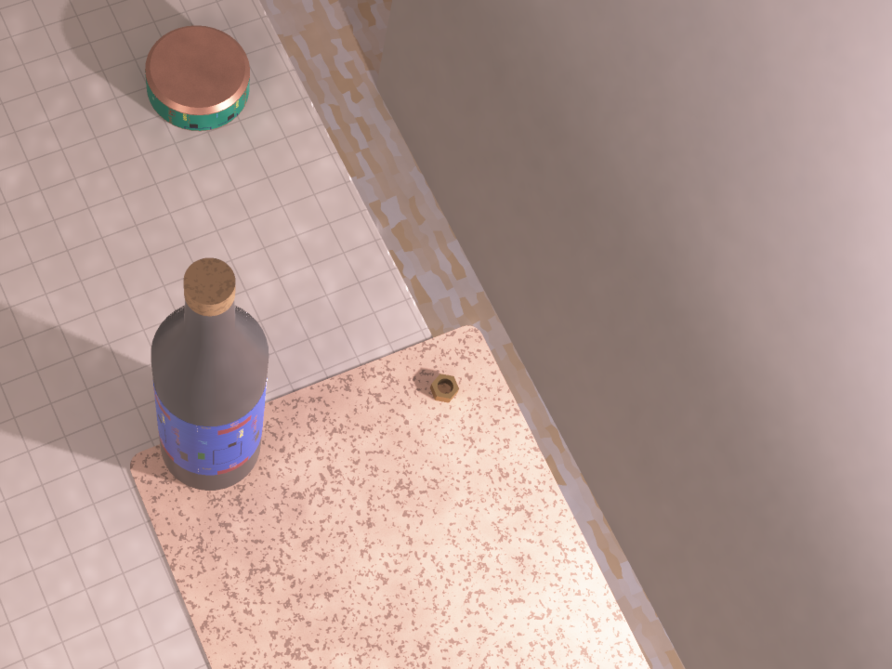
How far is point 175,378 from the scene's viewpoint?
37.81 inches

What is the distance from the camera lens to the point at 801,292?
1.380 metres

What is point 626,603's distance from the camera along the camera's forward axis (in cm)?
203.6

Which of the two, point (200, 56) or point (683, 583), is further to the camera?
point (683, 583)

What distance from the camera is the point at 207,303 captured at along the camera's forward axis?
0.875m

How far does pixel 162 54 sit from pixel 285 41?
1075 millimetres

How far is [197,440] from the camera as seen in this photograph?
1033 millimetres

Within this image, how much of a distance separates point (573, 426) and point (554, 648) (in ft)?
3.059

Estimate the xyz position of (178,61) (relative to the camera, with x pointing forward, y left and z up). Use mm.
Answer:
(1239, 218, 223)

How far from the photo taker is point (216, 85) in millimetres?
1236

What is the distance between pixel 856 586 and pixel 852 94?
0.537 meters

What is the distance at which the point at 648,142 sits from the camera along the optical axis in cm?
154.4

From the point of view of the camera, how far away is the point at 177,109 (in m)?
1.226

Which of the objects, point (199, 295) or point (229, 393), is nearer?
point (199, 295)

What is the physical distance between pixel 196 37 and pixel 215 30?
0.056 feet

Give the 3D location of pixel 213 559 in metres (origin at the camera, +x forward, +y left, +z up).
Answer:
(1.122, 0.172, -0.167)

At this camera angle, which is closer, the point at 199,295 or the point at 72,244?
the point at 199,295
